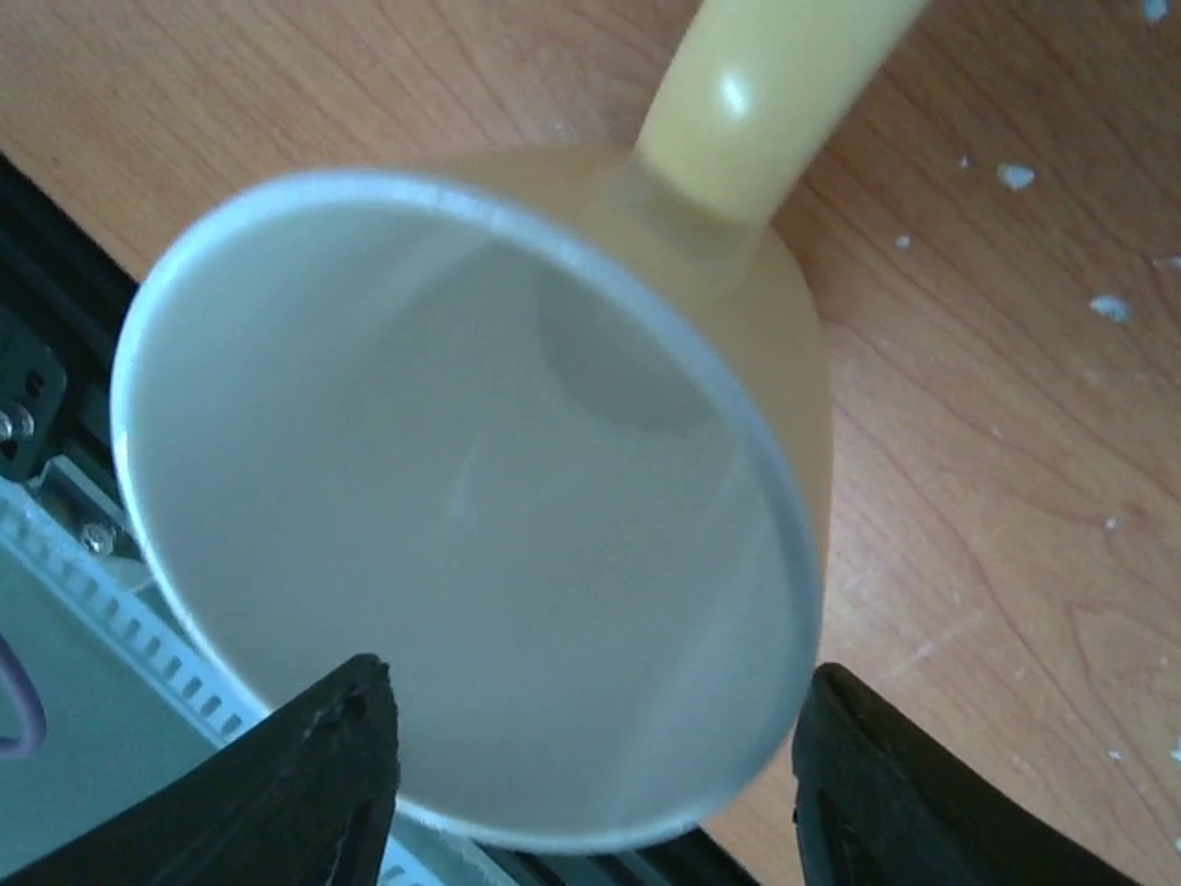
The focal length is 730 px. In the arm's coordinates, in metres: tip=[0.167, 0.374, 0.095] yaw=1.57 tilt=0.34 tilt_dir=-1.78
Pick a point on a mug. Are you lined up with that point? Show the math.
Mug: at (462, 517)
Where the gripper would land: (706, 472)
Error right in the image ≈ -0.035 m
Error up in the image ≈ 0.006 m (measured parallel to the ground, though from here the point appears below the landing spot)
Image right, in the arm's axes = (cos(yaw), sin(yaw)) = (cos(1.57), sin(1.57)) = (0.001, 1.000)
Image up, in the arm's axes = (-sin(yaw), cos(yaw)) = (-1.000, 0.001)
Move = error right × image right + error up × image up = -0.035 × (0.001, 1.000) + 0.006 × (-1.000, 0.001) = (-0.006, -0.035) m
Goal = tip + move = (0.167, 0.374) + (-0.006, -0.035) = (0.161, 0.339) m
Distance to move = √((-0.006)² + (-0.035)²) = 0.036 m
Lined up (within 0.02 m)? 0.036 ≥ 0.02, so no
